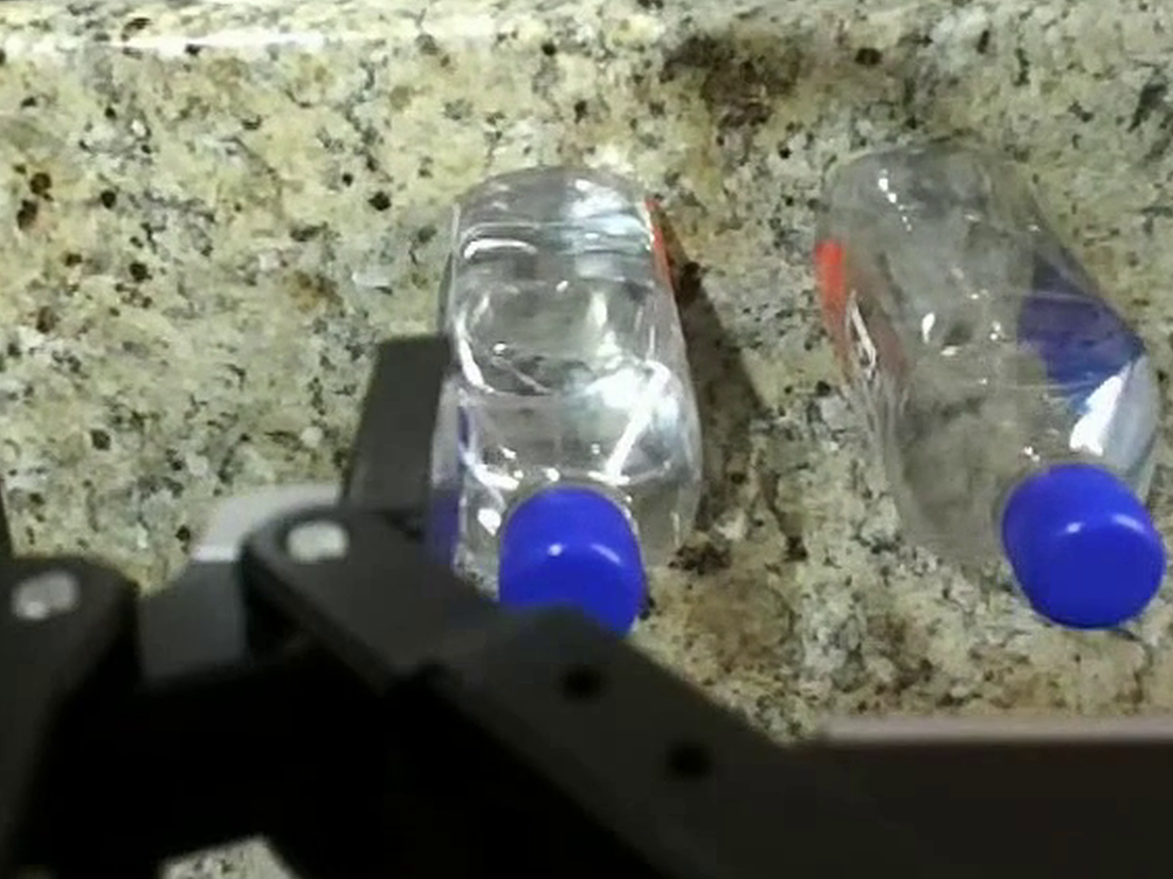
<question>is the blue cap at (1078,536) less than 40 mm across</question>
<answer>Yes.</answer>
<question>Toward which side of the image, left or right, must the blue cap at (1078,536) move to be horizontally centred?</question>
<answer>Left.</answer>
